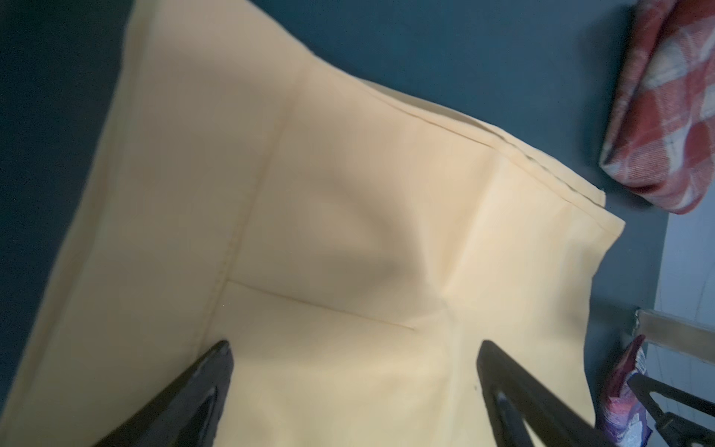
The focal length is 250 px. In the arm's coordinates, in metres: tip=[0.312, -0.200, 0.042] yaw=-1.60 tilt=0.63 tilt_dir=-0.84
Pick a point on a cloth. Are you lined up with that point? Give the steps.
Cloth: pixel (318, 222)
Where the gripper would land if it went straight down: (320, 324)
Offset right in the image: about 0.000 m
Offset up in the image: about 0.047 m
Image right, in the arm's axes = (cos(yaw), sin(yaw)) = (cos(-1.60), sin(-1.60)) = (-0.029, -1.000)
Image up, in the arm's axes = (-sin(yaw), cos(yaw)) = (1.000, -0.029)
Move = offset right * image right + offset up * image up = 0.000 * (-0.029, -1.000) + 0.047 * (1.000, -0.029) = (0.047, -0.001) m
New position = tip + move = (0.312, -0.200) + (0.047, -0.001) = (0.359, -0.201) m
Distance to move = sqrt(0.047^2 + (-0.001)^2) = 0.047 m
Lined up (within 0.02 m)? 0.047 >= 0.02, so no
